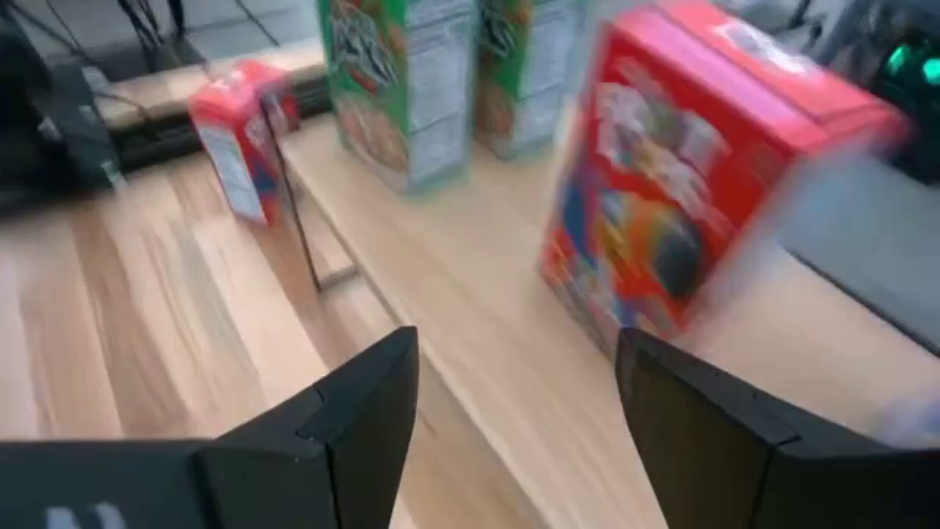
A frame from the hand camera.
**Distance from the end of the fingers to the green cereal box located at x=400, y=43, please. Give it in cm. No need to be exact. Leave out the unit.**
15

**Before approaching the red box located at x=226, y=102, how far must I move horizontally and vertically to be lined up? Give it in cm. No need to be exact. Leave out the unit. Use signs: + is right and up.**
-20, 5

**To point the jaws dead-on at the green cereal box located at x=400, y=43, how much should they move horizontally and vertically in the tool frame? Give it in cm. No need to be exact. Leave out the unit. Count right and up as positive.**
-4, 7

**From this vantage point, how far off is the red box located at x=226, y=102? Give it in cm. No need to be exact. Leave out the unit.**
35

